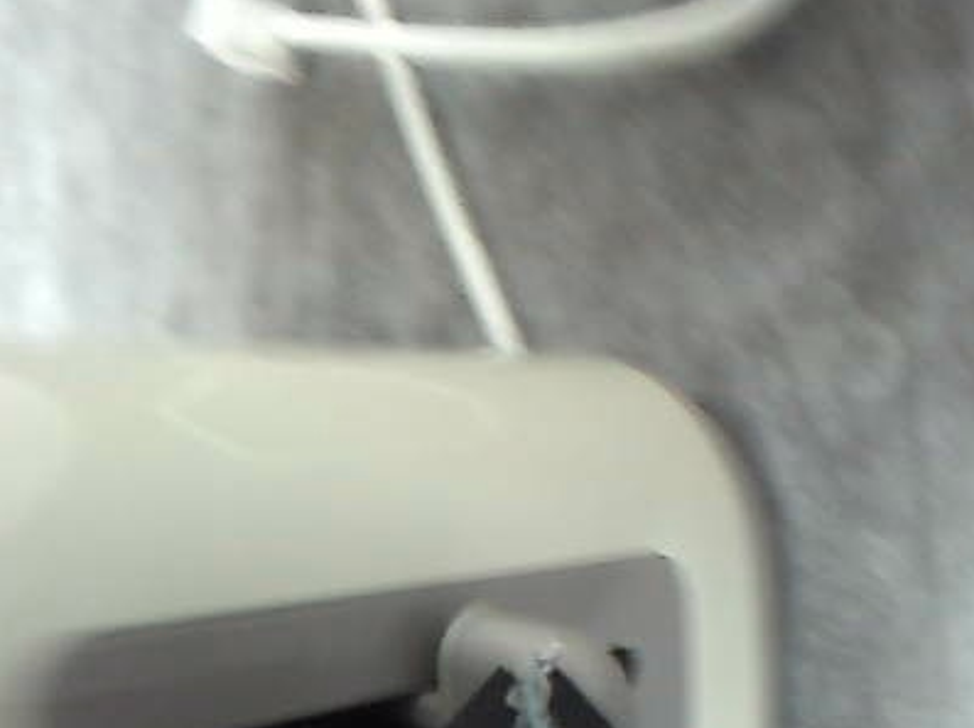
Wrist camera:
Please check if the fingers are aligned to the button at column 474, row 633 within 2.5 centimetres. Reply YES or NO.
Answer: YES.
